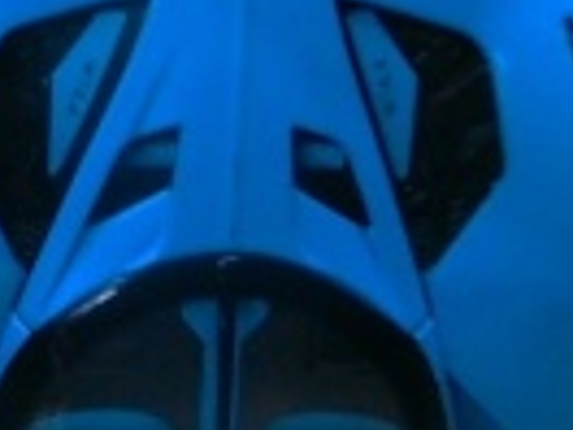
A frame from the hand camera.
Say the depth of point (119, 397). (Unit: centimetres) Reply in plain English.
The range from the camera to point (119, 397) is 6.5 centimetres.
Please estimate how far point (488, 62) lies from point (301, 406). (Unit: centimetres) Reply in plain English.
The Euclidean distance from point (488, 62) to point (301, 406) measures 2.6 centimetres.
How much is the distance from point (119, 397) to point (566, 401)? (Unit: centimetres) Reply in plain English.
The estimated distance from point (566, 401) to point (119, 397) is 3.4 centimetres.
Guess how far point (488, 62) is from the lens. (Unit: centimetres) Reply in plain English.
The distance between the lens and point (488, 62) is 6.4 centimetres.
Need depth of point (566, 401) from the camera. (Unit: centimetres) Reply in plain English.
The distance between the lens and point (566, 401) is 7.6 centimetres.
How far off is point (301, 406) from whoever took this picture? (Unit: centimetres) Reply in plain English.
Looking through the camera, point (301, 406) is about 6.8 centimetres away.
